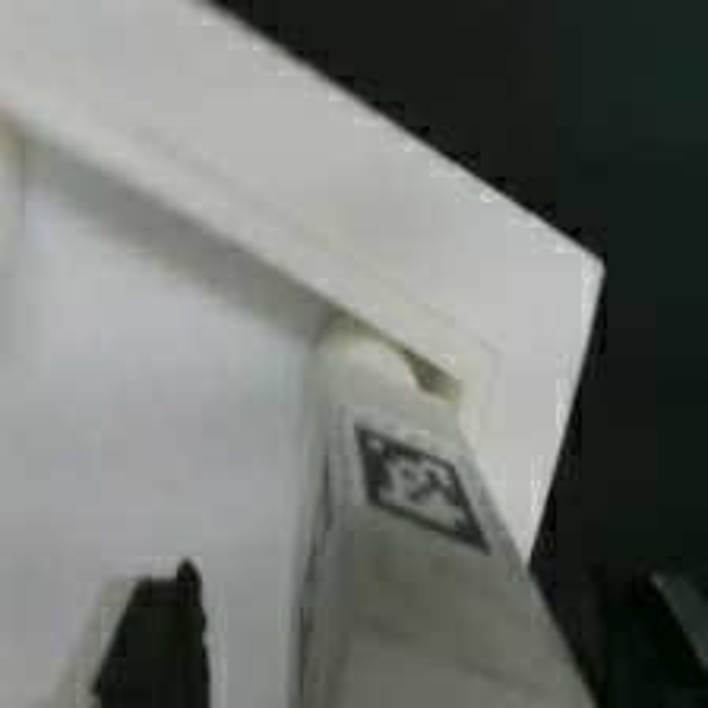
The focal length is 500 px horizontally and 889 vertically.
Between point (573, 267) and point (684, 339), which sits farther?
point (684, 339)

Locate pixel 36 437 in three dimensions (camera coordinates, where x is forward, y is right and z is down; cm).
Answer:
(14.7, -9.5, 1.5)

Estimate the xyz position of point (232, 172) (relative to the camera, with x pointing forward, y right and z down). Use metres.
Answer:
(0.114, -0.029, -0.023)

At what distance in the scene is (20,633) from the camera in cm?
15.5

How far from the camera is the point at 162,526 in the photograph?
0.502 ft

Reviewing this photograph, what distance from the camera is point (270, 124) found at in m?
0.113

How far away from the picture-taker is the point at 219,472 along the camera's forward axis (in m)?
0.152

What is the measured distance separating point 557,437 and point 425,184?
0.050m

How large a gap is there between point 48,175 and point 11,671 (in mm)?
90

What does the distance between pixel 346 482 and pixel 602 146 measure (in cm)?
11.3

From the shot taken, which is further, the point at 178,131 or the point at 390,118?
the point at 390,118

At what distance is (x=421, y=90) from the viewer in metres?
0.141

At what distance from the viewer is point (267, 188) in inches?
4.51

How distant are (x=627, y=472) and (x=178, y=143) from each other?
14.4 cm

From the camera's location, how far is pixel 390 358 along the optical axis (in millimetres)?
125

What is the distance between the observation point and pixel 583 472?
0.160 meters

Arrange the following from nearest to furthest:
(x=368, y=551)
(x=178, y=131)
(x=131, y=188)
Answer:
(x=368, y=551) < (x=178, y=131) < (x=131, y=188)
